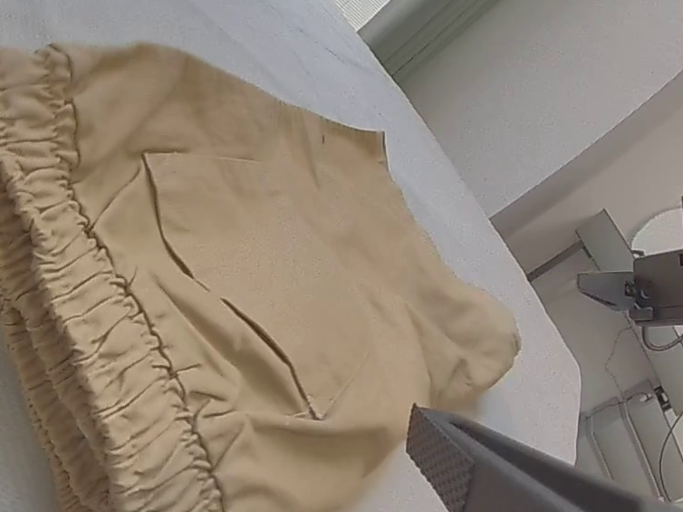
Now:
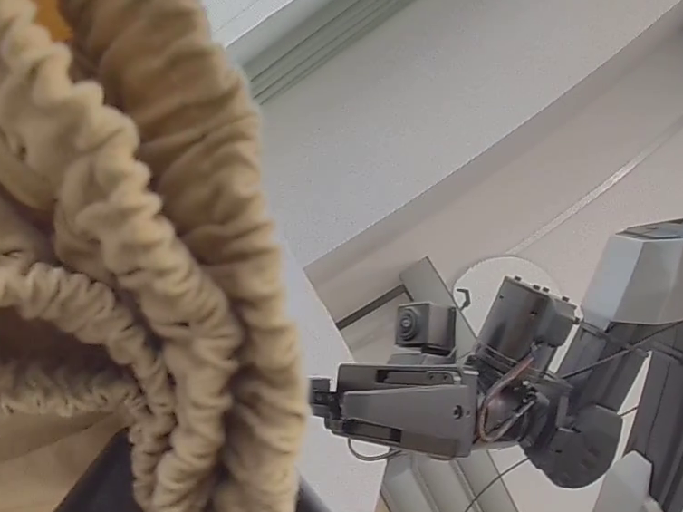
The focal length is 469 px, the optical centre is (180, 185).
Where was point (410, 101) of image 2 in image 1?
[572, 49]
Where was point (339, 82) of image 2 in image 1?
[496, 37]
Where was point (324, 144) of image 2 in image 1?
[489, 103]
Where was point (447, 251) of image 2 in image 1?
[625, 204]
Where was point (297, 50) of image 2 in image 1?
[450, 10]
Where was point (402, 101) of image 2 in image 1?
[563, 50]
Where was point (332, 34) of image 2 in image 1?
out of view
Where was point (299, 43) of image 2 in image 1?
[451, 2]
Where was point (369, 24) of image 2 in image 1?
out of view
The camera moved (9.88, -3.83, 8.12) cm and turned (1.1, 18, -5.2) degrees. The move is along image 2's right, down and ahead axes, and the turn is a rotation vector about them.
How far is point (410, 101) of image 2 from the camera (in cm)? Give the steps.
Match in image 1: (572, 49)
Lens distortion: too large to triangulate
Depth by eye ~ 191.5 cm
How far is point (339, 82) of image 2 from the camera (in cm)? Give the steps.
Match in image 1: (496, 37)
Lens distortion: too large to triangulate
Depth by eye ~ 206.2 cm
